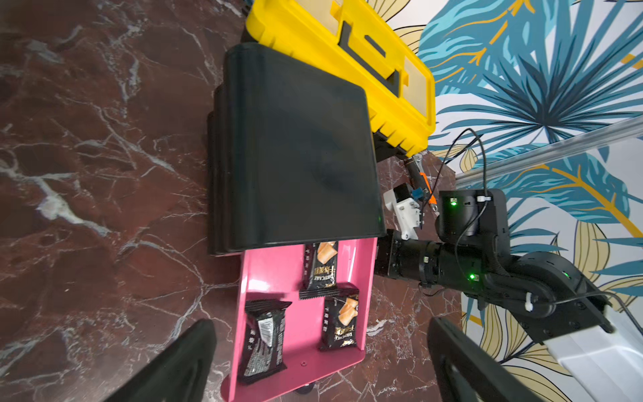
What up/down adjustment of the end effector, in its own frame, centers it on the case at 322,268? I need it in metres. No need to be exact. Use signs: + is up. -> -0.10
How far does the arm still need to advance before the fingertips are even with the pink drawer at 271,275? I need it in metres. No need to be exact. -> 0.12
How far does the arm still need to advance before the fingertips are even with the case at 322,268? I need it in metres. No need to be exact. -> 0.14
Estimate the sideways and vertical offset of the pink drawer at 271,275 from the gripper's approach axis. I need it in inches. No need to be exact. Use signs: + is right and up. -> [-2, -4]
